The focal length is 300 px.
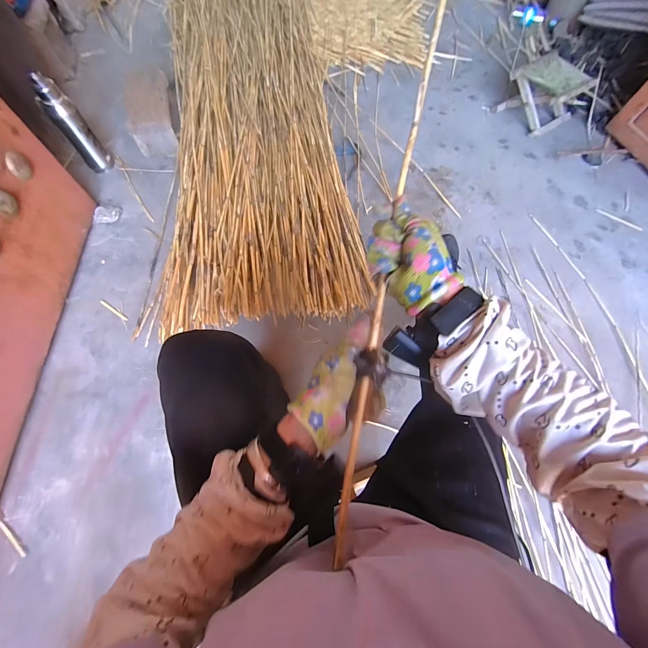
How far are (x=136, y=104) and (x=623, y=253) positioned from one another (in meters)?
1.801

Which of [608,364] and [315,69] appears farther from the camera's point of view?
[315,69]

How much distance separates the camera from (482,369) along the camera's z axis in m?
0.273

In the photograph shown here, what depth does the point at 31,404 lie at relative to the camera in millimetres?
776

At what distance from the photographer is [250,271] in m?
0.827

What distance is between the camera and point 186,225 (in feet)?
2.975

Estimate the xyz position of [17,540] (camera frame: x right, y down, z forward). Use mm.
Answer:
(-695, 492, 679)

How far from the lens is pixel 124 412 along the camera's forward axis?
786mm

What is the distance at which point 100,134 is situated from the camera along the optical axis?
1.226 metres

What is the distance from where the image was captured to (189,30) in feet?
4.190

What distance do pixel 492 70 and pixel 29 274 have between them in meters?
2.042

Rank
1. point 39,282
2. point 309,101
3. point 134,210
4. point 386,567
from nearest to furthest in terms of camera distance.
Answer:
point 386,567 → point 39,282 → point 134,210 → point 309,101

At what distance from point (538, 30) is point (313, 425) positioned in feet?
7.763

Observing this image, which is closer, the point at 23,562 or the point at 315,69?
the point at 23,562

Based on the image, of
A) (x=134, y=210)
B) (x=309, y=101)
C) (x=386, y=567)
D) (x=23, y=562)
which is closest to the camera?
(x=386, y=567)

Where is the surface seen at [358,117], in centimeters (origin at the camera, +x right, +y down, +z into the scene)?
(14.0, -83.1, 120.4)

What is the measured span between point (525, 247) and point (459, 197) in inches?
11.75

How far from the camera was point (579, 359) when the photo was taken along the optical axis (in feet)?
2.849

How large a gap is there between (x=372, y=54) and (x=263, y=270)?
1.343 meters

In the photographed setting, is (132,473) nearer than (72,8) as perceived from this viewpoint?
Yes

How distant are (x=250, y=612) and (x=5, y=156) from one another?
1.037 meters

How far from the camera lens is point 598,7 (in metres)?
1.394

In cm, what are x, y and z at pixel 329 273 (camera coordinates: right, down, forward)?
(1.5, -14.9, 87.4)
